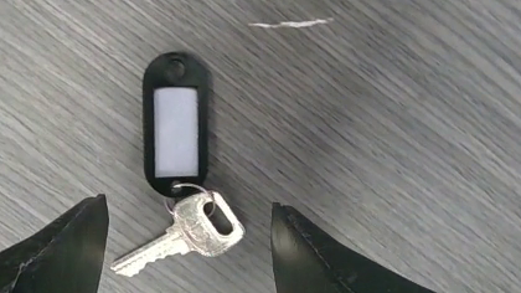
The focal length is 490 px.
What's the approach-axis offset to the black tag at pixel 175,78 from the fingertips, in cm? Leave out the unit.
3.7

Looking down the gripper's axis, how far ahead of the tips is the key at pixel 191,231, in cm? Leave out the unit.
0.8

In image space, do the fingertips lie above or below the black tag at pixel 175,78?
below

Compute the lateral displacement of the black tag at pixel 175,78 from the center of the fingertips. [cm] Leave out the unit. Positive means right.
-0.4

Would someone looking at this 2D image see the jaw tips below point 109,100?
yes

